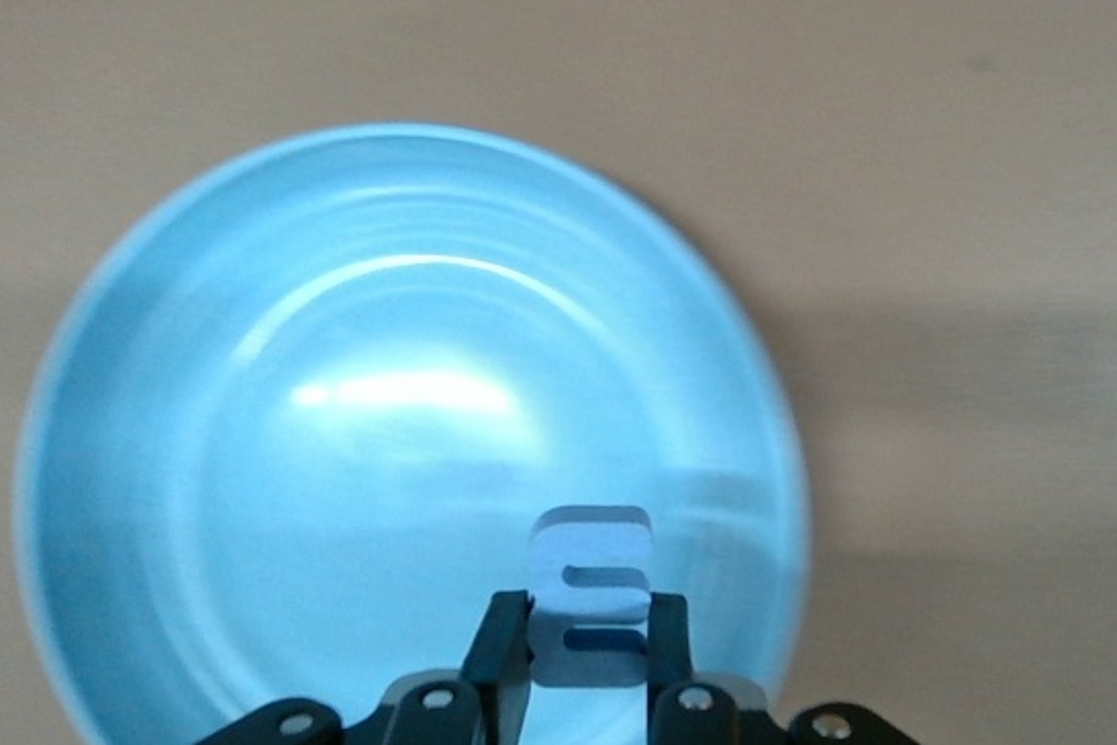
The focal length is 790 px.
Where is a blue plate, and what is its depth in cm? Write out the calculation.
Location: (376, 345)
Edge pixels: (18, 481), (775, 379)
Apparent size = √((775 - 18)² + (481 - 379)²) = 764 px
Actual size ≈ 19.5 cm
Depth = focal length · actual size / apparent size = 790 · 19.5 / 764 = 20.2 cm
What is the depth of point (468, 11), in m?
0.219
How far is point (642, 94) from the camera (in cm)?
21.5
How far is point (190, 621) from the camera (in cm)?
22.1
